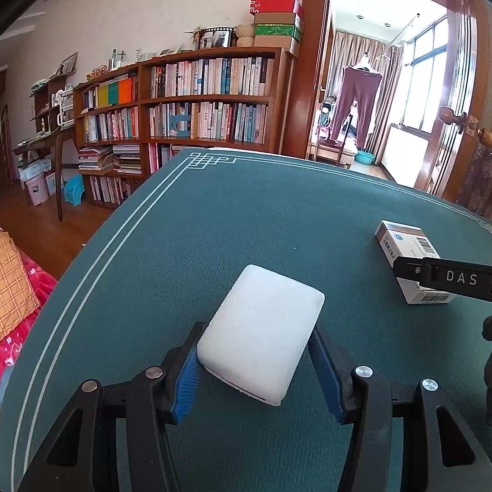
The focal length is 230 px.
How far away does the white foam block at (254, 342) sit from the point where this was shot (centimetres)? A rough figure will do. Somewhere near 10cm.
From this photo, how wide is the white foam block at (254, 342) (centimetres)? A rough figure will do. About 4cm across.
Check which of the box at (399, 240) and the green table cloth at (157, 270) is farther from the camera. The box is more distant.
